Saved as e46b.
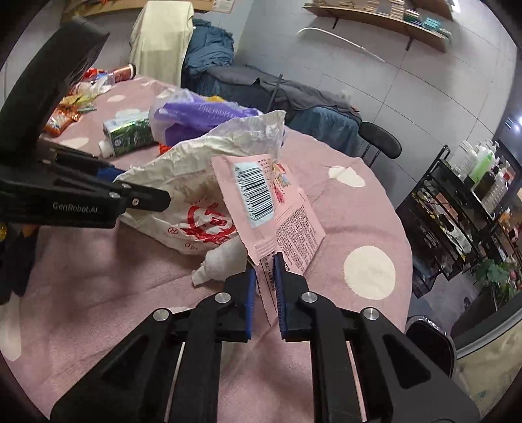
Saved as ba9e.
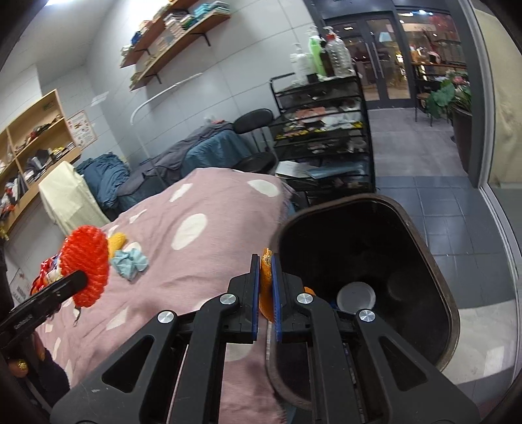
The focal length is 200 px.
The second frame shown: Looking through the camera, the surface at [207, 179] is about 440 millimeters away.
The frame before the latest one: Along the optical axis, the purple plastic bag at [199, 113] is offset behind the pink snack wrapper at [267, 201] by 35 millimeters.
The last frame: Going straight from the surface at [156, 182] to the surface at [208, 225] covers 1001 millimeters.
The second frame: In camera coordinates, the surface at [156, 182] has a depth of 1090 millimeters.
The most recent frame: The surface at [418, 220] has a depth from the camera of 964 millimeters.
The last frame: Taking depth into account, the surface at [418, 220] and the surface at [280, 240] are 1121 millimeters apart.
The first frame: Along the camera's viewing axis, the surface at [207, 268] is 138 millimeters out.
